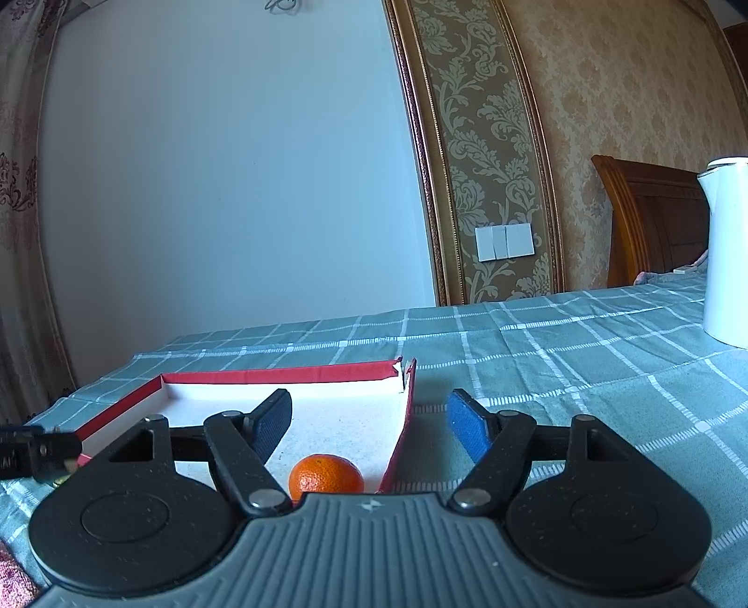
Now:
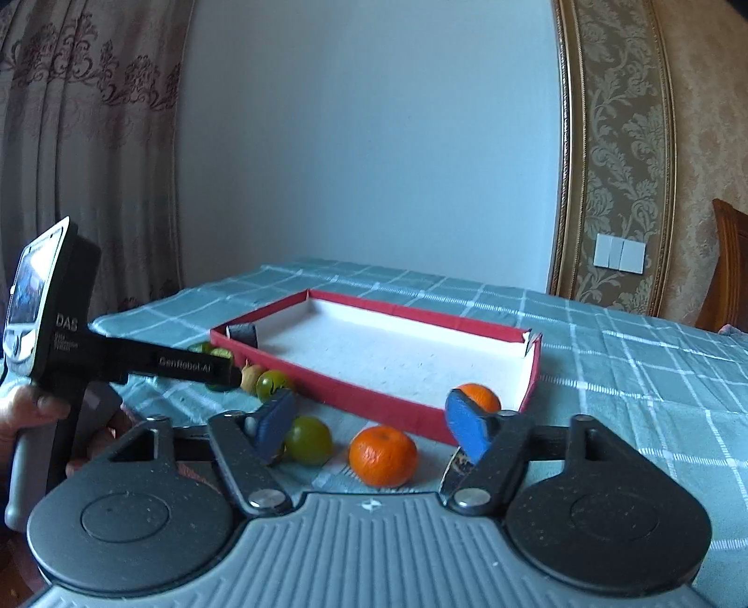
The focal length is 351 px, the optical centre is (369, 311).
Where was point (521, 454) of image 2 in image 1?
on the gripper
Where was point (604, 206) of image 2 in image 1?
[475, 199]
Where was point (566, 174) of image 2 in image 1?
[426, 177]
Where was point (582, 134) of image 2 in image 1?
[435, 132]
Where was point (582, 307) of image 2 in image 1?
[474, 308]
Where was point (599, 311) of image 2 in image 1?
[494, 307]
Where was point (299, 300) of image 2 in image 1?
[155, 388]
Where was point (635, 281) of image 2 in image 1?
[529, 263]
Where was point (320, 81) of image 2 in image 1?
[164, 147]
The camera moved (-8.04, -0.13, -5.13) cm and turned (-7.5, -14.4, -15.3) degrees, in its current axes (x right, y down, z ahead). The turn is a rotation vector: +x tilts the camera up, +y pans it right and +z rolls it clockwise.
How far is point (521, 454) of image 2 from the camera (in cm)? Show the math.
Match in image 1: it moves with the camera, so can't triangulate
Depth by eye: about 7.0 cm
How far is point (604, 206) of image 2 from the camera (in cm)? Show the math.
Match in image 1: (475, 199)
Lens distortion: too large to triangulate
Depth by eye: about 75.8 cm
